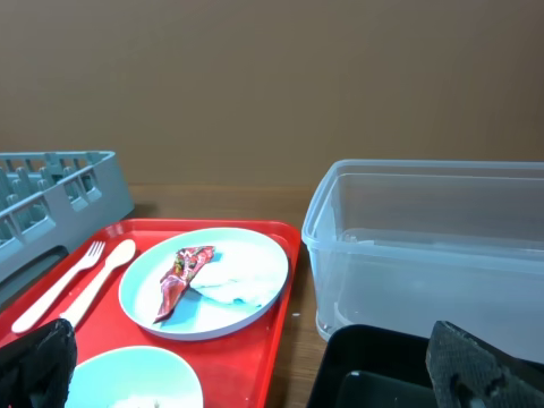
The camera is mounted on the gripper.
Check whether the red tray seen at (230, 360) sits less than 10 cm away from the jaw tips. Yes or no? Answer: no
